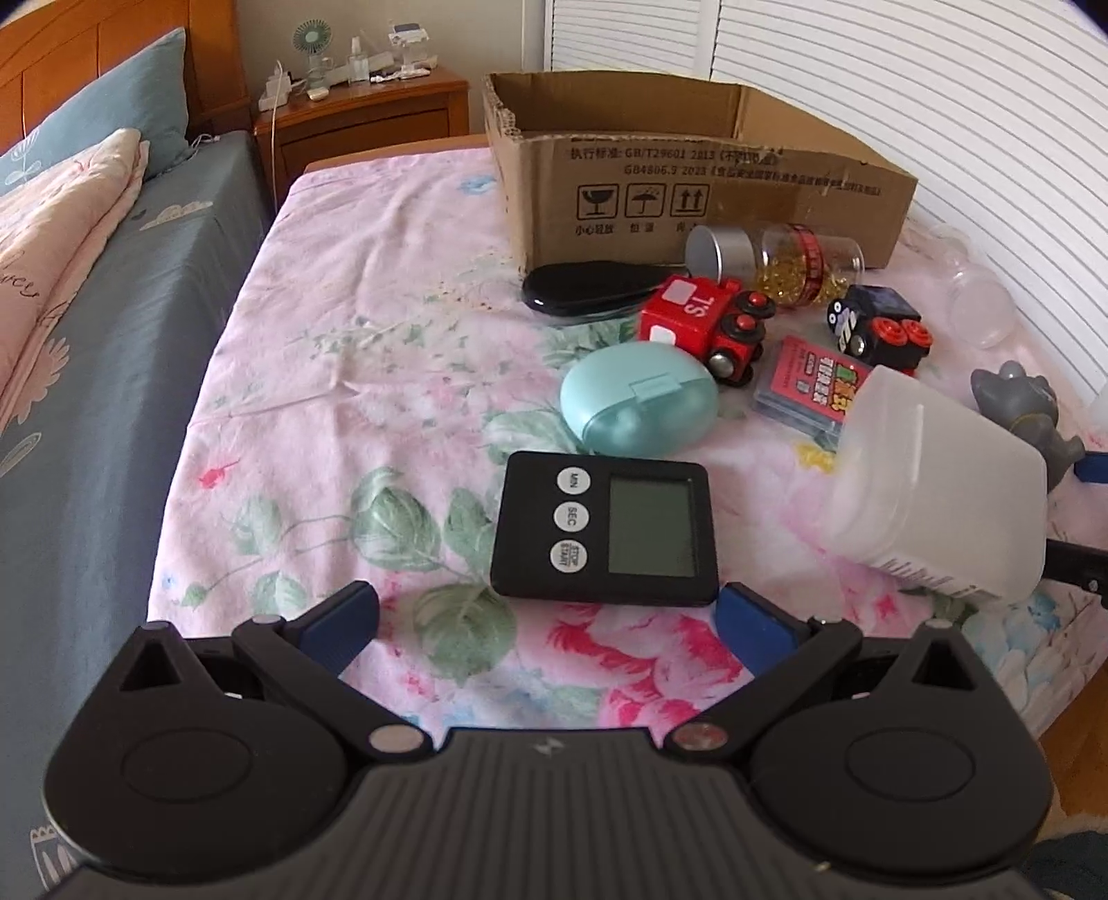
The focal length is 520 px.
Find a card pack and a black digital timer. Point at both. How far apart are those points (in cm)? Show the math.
Card pack: pixel (811, 388), depth ≈ 19.5 cm
Black digital timer: pixel (603, 530), depth ≈ 15.6 cm
Difference in the image plane ≈ 10.7 cm
Depth difference = 19.5 - 15.6 = 3.9 cm
Distance = √(difference in the image plane² + depth difference²) = √(10.7² + 3.9²) = 11.4 cm
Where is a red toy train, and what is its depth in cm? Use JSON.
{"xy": [707, 326], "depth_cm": 19.0}
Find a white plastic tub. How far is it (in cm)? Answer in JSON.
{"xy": [942, 492], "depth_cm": 12.4}
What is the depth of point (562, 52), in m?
1.080
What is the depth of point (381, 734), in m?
0.060
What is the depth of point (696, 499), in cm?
16.3
